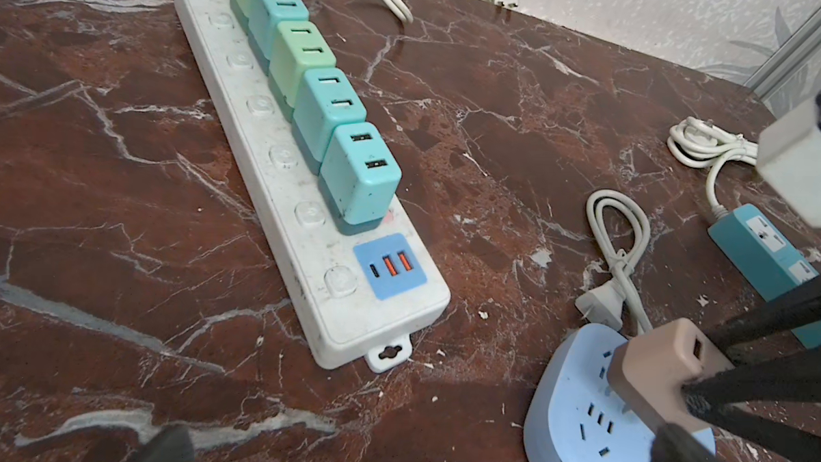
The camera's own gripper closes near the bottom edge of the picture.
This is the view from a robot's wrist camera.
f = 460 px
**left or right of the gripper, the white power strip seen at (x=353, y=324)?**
left

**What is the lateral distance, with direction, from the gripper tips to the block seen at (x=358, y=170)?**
0.03 m to the left

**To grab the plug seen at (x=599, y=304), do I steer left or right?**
right

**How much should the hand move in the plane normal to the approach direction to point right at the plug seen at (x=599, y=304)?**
0.13 m to the right; 0.12 m down

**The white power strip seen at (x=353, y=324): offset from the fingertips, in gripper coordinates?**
0.03 m to the left; 0.07 m down; 0.12 m forward

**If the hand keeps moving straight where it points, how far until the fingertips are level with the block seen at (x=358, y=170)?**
about 0.15 m

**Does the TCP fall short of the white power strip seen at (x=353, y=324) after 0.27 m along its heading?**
no

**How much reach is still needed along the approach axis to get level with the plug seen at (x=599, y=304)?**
about 0.19 m

